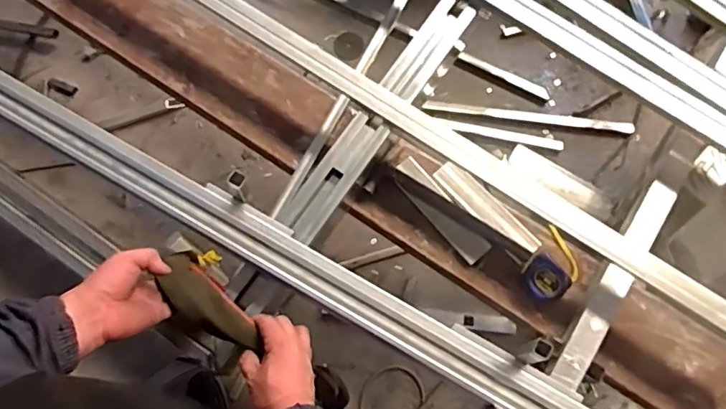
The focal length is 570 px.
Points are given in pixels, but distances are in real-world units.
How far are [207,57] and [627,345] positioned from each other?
818 millimetres

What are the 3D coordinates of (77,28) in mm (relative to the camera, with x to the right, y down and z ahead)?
(-507, -312, 1013)

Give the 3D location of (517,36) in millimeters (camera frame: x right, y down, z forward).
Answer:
(466, -507, 1722)

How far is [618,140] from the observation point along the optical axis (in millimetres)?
1651

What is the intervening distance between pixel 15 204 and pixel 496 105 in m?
1.266

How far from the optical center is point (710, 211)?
162.9cm

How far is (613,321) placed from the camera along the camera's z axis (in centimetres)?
86.1

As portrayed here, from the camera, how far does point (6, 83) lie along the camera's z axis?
81.3 centimetres

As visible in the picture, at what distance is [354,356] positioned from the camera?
4.879 feet

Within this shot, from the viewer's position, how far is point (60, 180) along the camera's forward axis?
1.561 metres

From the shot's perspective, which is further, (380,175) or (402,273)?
(402,273)

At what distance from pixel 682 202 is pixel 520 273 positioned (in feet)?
0.970

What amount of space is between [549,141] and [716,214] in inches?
20.63

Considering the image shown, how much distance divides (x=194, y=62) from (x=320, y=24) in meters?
0.833

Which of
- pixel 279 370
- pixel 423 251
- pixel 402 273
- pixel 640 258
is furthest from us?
pixel 402 273

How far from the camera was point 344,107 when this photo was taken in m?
0.939

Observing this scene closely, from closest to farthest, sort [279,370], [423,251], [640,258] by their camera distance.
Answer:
[279,370], [640,258], [423,251]

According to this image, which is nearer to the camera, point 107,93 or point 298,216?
point 298,216

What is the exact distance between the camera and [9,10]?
1669 mm

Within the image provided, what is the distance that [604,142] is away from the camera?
1651mm

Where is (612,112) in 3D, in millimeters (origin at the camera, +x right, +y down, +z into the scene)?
(722, -267, 1655)

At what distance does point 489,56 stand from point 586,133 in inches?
14.54
